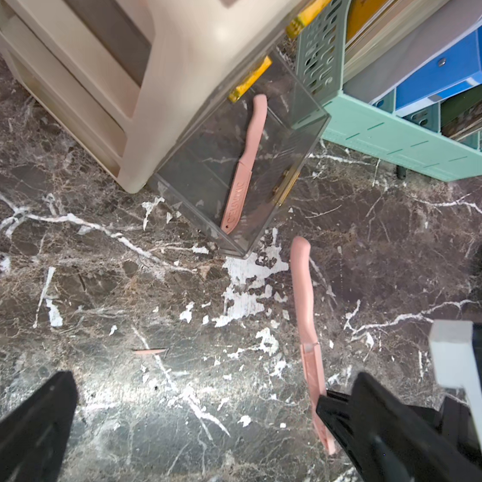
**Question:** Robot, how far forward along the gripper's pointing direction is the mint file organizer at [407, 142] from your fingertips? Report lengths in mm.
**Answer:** 331 millimeters

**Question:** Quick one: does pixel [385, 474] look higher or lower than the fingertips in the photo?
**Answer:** lower

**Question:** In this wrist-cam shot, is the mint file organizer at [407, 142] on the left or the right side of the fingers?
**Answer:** right

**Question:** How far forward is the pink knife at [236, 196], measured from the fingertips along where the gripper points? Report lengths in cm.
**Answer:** 26.4 centimeters

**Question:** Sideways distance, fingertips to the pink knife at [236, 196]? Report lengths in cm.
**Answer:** 3.1 centimeters right

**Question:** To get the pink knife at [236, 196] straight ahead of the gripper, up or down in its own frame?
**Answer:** down

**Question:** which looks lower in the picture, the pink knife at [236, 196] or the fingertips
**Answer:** the fingertips

